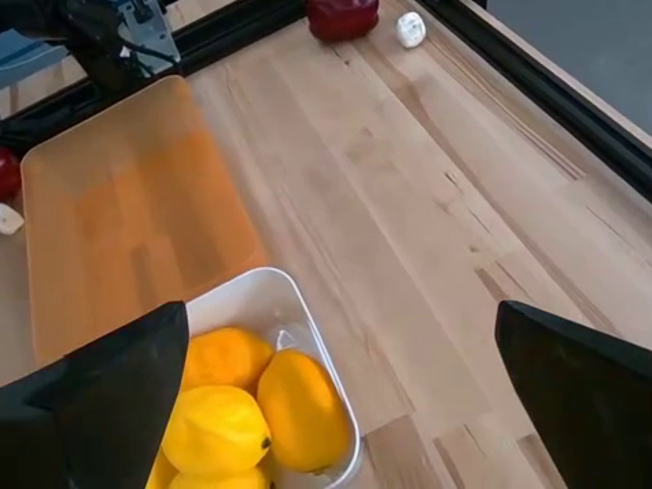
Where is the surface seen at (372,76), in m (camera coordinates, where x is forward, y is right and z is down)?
(0.481, 0.050, -0.181)

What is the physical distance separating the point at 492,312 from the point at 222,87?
1.312ft

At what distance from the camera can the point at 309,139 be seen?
1.493 feet

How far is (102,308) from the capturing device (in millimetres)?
404

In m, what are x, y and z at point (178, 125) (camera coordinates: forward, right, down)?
(0.496, -0.167, -0.134)

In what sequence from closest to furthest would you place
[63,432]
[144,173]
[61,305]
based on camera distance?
1. [63,432]
2. [61,305]
3. [144,173]

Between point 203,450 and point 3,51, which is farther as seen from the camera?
point 3,51

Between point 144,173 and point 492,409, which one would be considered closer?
point 492,409

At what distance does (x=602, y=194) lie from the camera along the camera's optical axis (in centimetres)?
35.5

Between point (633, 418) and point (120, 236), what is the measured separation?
0.456 metres

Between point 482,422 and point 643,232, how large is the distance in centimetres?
18.7

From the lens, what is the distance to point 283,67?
0.525 m

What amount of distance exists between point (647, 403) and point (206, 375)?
26.2cm

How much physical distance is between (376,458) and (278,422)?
78 millimetres

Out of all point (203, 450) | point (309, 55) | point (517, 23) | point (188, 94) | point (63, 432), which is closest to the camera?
point (63, 432)

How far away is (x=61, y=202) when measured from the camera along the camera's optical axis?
466mm

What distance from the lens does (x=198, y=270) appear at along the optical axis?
1.321ft

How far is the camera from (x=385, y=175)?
0.412 meters

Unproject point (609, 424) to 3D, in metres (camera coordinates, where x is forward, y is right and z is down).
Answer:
(0.074, 0.047, 0.030)

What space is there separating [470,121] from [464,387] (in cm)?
24.6

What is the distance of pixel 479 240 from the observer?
35.9 centimetres

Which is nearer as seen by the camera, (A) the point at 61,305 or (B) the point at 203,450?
(B) the point at 203,450

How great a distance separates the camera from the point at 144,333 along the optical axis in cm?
8.4
